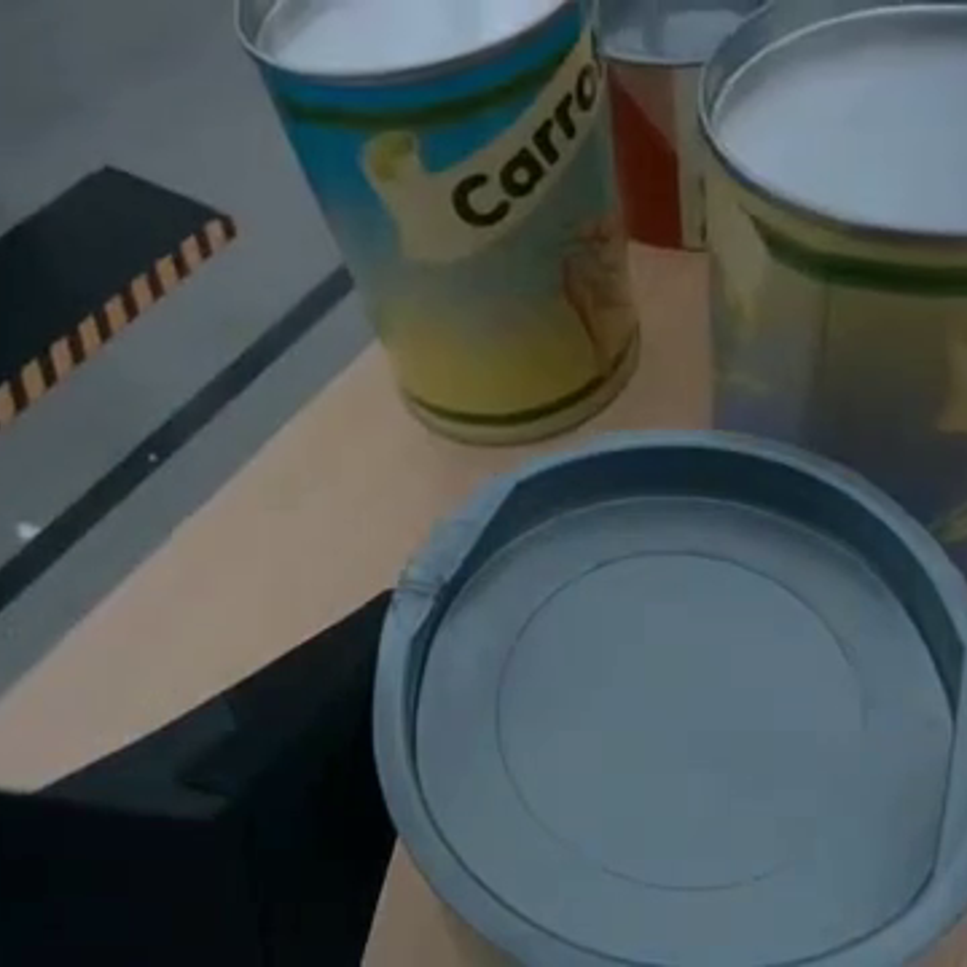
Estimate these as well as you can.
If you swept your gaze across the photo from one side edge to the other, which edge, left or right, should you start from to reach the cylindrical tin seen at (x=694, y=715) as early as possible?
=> right
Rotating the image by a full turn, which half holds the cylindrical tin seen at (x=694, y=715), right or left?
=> right
